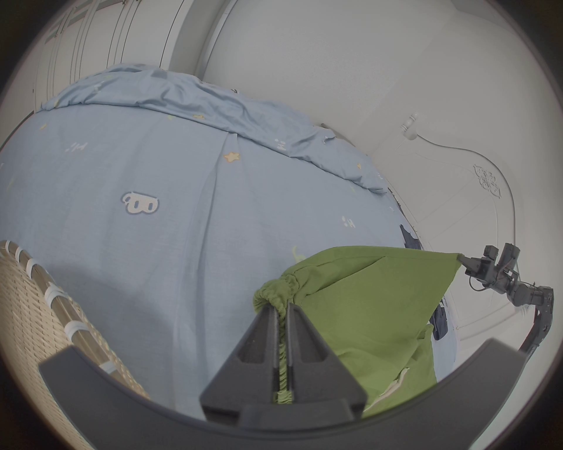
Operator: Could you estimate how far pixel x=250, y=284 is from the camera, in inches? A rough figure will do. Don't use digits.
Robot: six inches
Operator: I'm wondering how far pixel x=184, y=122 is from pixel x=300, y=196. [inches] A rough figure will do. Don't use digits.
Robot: thirteen inches
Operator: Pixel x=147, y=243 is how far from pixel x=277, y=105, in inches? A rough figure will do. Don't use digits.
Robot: twenty-five inches
